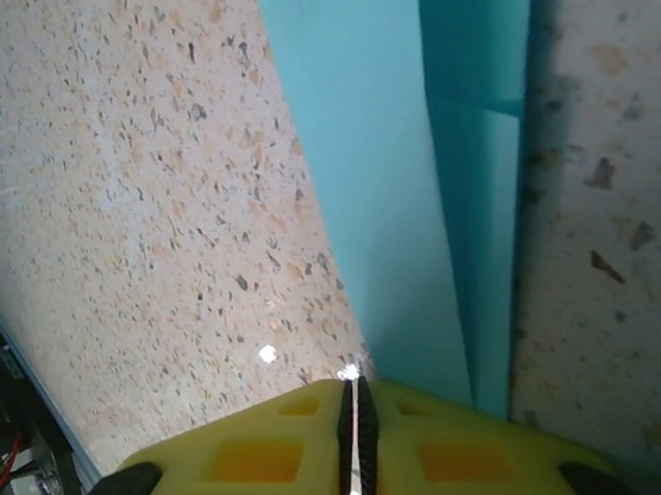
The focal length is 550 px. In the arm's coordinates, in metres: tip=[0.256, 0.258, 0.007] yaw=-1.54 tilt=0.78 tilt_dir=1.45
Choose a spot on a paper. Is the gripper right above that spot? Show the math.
Paper: pixel (390, 72)
Where the gripper would land: (371, 396)
Gap right in the picture: about 0.008 m
Gap up in the picture: about 0.056 m
Picture right, in the arm's axes = (cos(yaw), sin(yaw)) = (cos(-1.54), sin(-1.54)) = (0.031, -1.000)
Picture up, in the arm's axes = (-sin(yaw), cos(yaw)) = (1.000, 0.031)
Move = gap right * picture right + gap up * picture up = 0.008 * (0.031, -1.000) + 0.056 * (1.000, 0.031) = (0.056, -0.006) m
Goal = tip + move = (0.256, 0.258) + (0.056, -0.006) = (0.312, 0.252) m
Distance to move = sqrt(0.056^2 + (-0.006)^2) = 0.056 m
Lined up (within 0.02 m)? 0.056 >= 0.02, so no
